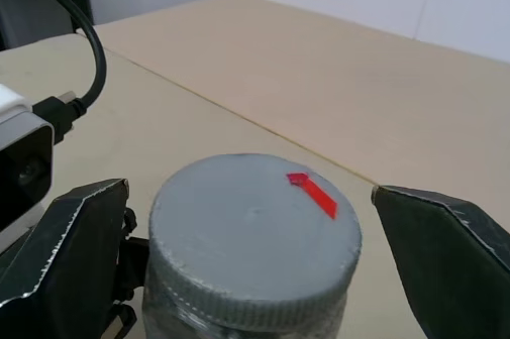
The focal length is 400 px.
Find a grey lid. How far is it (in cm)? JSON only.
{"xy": [247, 252], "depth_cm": 7.9}
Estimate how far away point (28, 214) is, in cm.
15.3
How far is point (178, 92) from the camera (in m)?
0.472
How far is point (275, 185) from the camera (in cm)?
9.8
